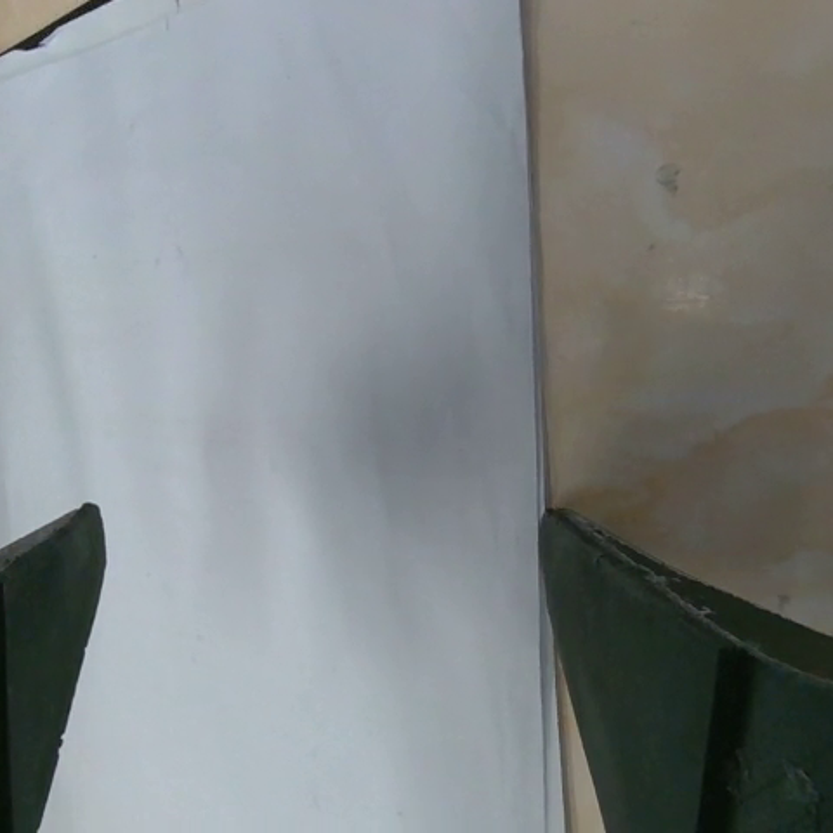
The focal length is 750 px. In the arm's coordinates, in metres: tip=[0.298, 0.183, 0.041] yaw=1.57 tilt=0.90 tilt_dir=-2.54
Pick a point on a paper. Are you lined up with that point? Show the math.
Paper: at (224, 198)
Where the gripper would land if lowered vertically: (392, 495)
Offset right in the image ≈ -0.047 m
Offset up in the image ≈ 0.068 m
Image right, in the arm's axes = (cos(yaw), sin(yaw)) = (cos(1.57), sin(1.57)) = (0.001, 1.000)
Image up, in the arm's axes = (-sin(yaw), cos(yaw)) = (-1.000, 0.001)
Move = offset right × image right + offset up × image up = -0.047 × (0.001, 1.000) + 0.068 × (-1.000, 0.001) = (-0.068, -0.047) m
New position = tip + move = (0.298, 0.183) + (-0.068, -0.047) = (0.230, 0.136) m
Length of the move = √((-0.068)² + (-0.047)²) = 0.083 m
Lined up (within 0.02 m)? 0.083 ≥ 0.02, so no
